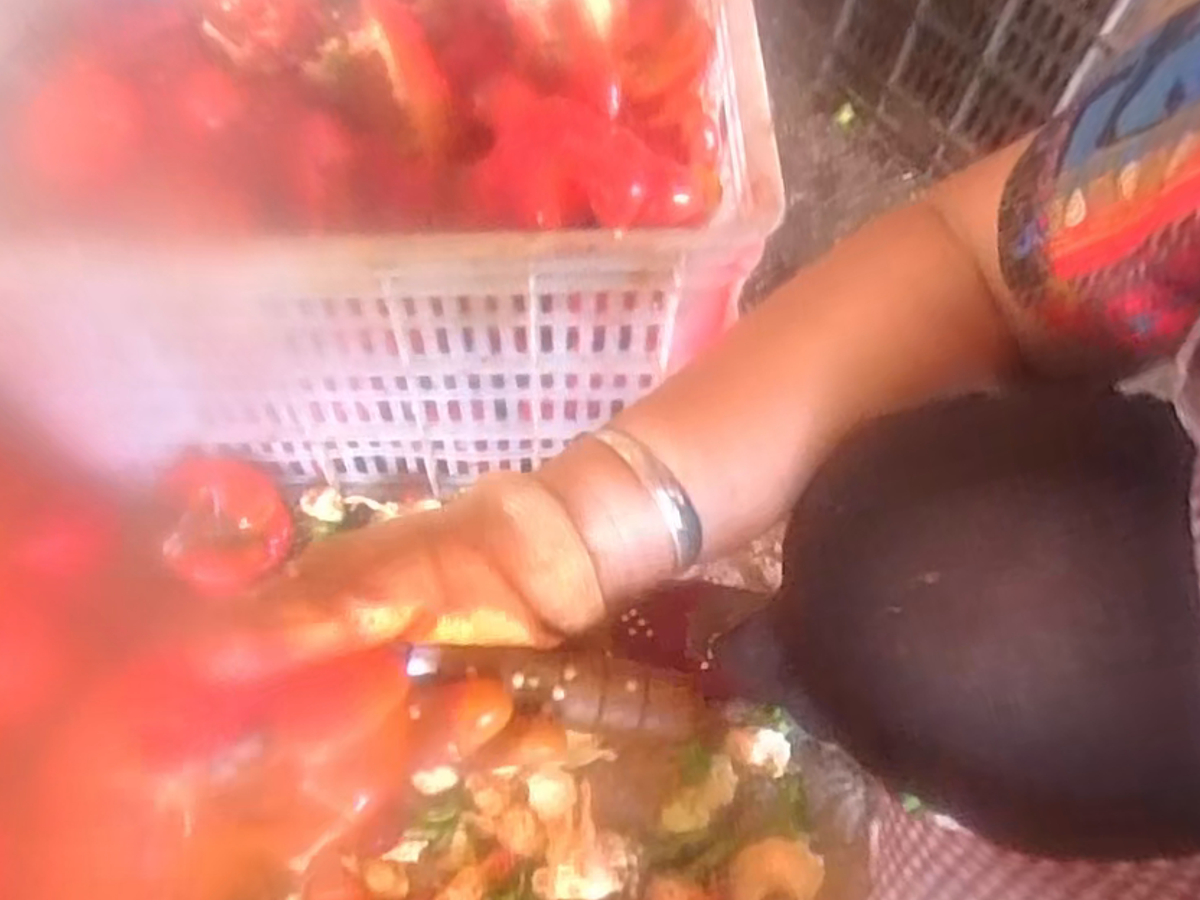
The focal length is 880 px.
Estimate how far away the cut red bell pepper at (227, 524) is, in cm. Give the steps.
Opposite edges: (223, 454), (223, 595)
Actual size ≈ 10.6 cm
Apparent size = 595 - 454 = 141 px
Depth = focal length · actual size / apparent size = 880 · 10.6 / 141 = 66.2 cm
